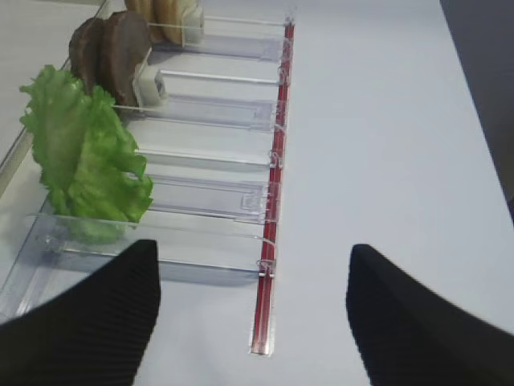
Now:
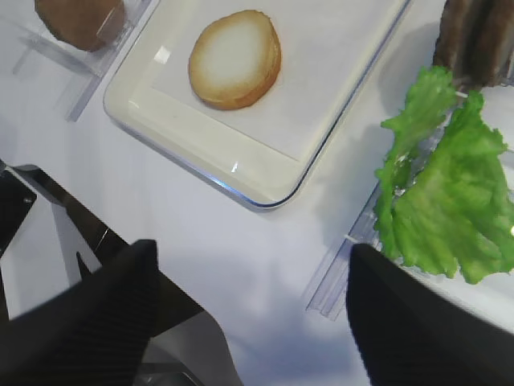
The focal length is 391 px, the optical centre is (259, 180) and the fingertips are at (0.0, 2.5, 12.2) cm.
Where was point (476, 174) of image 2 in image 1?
[105, 127]
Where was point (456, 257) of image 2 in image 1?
[121, 210]
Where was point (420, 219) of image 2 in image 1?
[87, 190]
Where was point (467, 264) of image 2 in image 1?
[128, 210]
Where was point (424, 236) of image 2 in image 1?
[95, 205]
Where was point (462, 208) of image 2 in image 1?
[107, 159]
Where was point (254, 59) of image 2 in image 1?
out of view
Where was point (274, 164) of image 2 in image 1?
out of view
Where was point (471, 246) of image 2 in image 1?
[123, 188]
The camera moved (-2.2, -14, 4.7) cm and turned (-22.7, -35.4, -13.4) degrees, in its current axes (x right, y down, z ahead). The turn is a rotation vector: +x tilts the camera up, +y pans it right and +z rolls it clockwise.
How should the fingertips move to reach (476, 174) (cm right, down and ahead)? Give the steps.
Match in image 1: (105, 127)
Lens distortion: small
Corrected for the turn = (105, 127) rotated by (22.7, 35.4, 13.4) degrees = (393, -58)
Shift in y = -58 - 174 = -232 px
Pixels from centre = -58 - 180 = -238 px
Depth = (focal length * move down - pixels from centre * move ahead) / shift = (391 * (-14) - (-238) * 4.7) / (-232) = (-5474 - (-1118.6)) / (-232) = -4355.4 / (-232) = 18.8 cm
Right of the camera = (x - centre x) * depth / focal length = (476 - 259) * 18.8 / 391 = 10.4 cm
Down from the camera = (y - centre y) * depth / focal length = (174 - 180) * 18.8 / 391 = -0.3 cm
From the fingertips = (right, down, depth) - fingertips = (10.4, -0.3, 18.8) - (0.0, 2.5, 12.2) = (10.4, -2.8, 6.6) cm
Between the fingers? no
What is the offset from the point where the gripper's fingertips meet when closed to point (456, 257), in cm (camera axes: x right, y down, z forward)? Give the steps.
Match in image 1: (121, 210)
Lens distortion: small
Corrected for the turn = (121, 210) rotated by (22.7, 35.4, 13.4) degrees = (388, 43)
Shift in y = 43 - 257 = -214 px
Pixels from centre = 43 - 180 = -137 px
Depth = (focal length * move down - pixels from centre * move ahead) / shift = (391 * (-14) - (-137) * 4.7) / (-214) = (-5474 - (-643.9)) / (-214) = -4830.1 / (-214) = 22.6 cm
Right of the camera = (x - centre x) * depth / focal length = (456 - 259) * 22.6 / 391 = 11.4 cm
Down from the camera = (y - centre y) * depth / focal length = (257 - 180) * 22.6 / 391 = 4.5 cm
From the fingertips = (right, down, depth) - fingertips = (11.4, 4.5, 22.6) - (0.0, 2.5, 12.2) = (11.4, 2.0, 10.4) cm
Between the fingers? no
